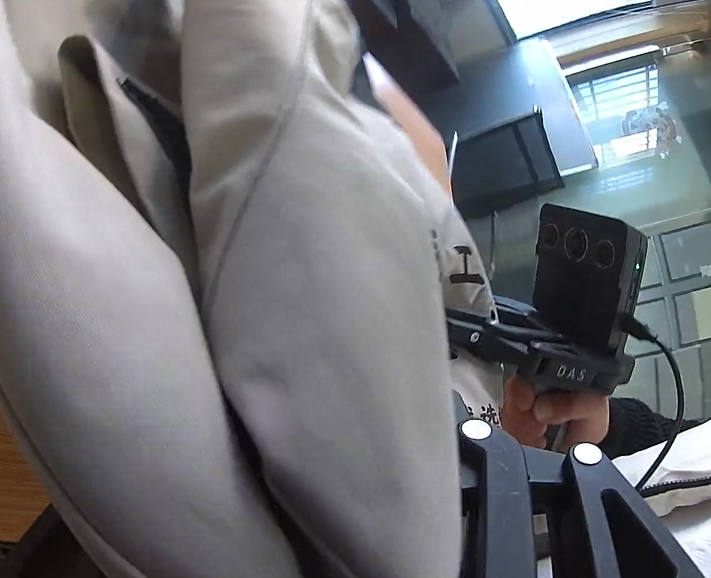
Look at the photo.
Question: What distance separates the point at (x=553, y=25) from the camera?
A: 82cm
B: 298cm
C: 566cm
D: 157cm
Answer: D

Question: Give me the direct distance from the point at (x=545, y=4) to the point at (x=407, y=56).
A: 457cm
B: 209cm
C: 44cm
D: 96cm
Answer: D

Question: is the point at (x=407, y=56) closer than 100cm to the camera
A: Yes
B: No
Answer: B

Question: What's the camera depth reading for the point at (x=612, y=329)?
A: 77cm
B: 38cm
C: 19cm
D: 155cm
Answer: C

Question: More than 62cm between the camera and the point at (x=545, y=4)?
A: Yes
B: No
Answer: A

